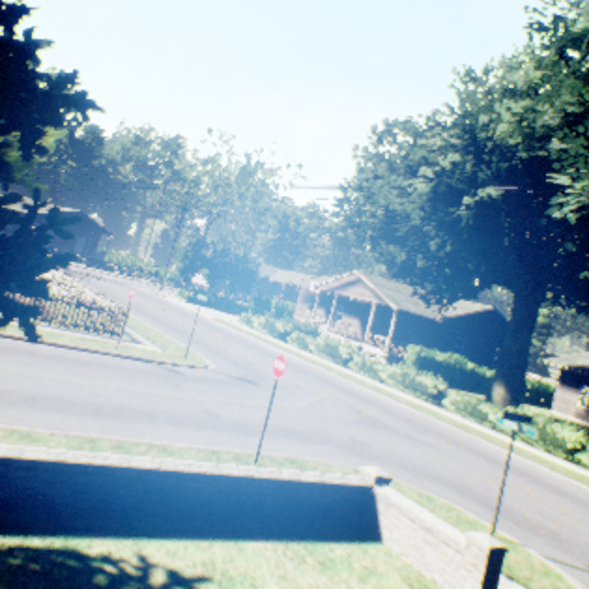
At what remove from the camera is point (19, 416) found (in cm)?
1208

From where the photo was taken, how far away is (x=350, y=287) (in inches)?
2029

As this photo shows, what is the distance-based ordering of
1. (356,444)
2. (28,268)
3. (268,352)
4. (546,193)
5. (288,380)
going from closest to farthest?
(28,268), (356,444), (288,380), (546,193), (268,352)

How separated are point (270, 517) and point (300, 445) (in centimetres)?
562

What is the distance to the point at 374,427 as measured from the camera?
21.6 m

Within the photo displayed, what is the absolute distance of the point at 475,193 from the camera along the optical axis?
2803 cm

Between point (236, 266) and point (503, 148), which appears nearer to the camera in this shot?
point (503, 148)

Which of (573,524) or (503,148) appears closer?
(573,524)

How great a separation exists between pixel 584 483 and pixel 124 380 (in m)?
15.7

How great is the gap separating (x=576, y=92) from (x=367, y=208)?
1308 centimetres

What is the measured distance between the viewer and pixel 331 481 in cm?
1110

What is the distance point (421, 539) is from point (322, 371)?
23.0m

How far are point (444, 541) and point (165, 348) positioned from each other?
16.8 metres

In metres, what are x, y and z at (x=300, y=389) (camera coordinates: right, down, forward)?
(0.11, 3.66, 24.95)

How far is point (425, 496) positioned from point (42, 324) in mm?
15209

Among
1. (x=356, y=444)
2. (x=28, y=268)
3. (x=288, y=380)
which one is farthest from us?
(x=288, y=380)

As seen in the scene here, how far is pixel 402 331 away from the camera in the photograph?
52730 millimetres

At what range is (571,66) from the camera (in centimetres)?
2980

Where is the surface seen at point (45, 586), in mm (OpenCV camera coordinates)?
(-2766, 3144, 6929)

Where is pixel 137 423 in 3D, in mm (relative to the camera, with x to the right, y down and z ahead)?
(-3625, 2834, 13924)

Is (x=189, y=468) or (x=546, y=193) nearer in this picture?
(x=189, y=468)

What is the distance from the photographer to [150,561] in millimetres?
8140

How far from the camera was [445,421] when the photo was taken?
88.6 ft
